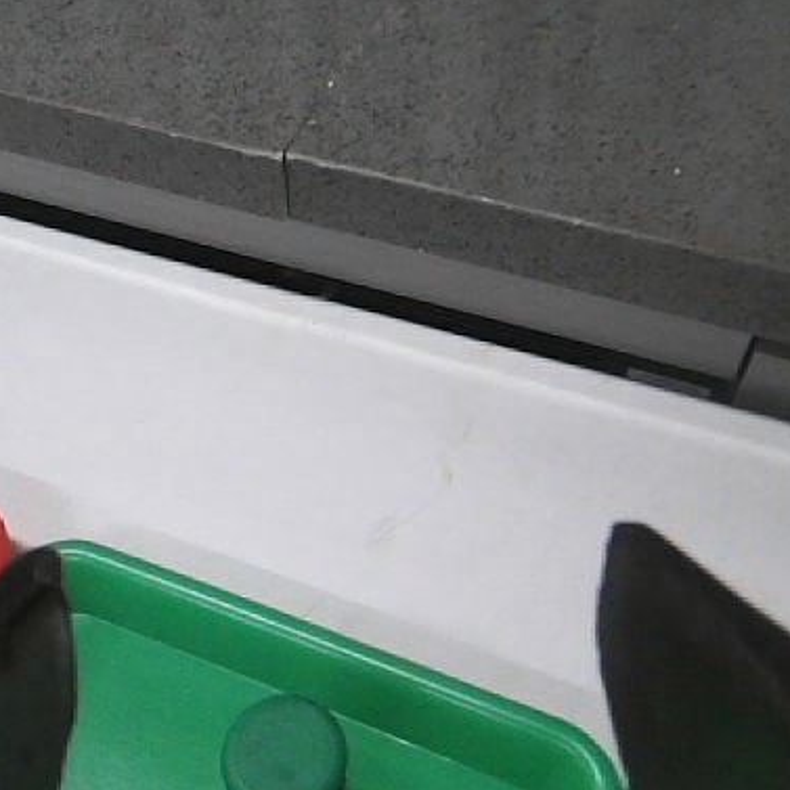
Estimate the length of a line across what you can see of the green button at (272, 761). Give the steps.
Actual size ≈ 3.7 cm
Edge pixels: (223, 761), (344, 761)
Size in the image = 344 - 223 = 121 px
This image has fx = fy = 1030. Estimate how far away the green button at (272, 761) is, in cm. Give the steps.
Depth = focal length × actual size / size in the image = 1030 × 3.7 / 121 = 31.5 cm
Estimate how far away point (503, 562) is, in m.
0.443
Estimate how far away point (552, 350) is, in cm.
53.3
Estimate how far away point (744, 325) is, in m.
0.448
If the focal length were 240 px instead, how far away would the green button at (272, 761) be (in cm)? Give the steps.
Depth = focal length × actual size / size in the image = 240 × 3.7 / 121 = 7.3 cm
